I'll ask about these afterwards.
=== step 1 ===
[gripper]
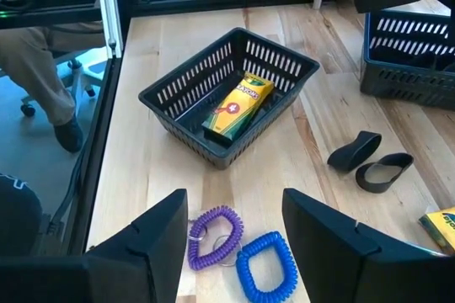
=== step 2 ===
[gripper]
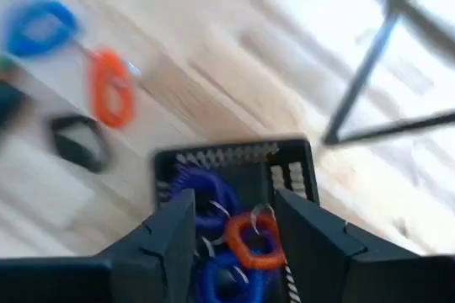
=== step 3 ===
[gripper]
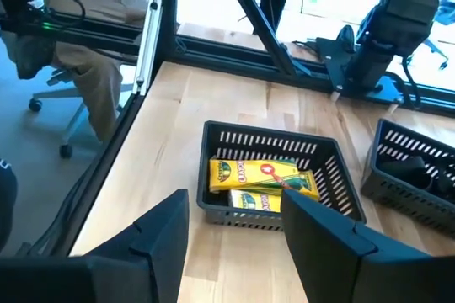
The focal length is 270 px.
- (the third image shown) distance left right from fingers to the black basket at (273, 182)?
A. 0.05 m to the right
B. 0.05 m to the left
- A
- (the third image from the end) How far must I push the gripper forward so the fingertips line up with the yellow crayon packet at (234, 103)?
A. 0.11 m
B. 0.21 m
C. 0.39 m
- B
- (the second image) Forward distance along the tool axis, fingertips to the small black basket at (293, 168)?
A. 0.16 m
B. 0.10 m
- B
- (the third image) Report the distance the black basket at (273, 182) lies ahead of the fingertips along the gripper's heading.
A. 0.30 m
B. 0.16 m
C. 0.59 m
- B
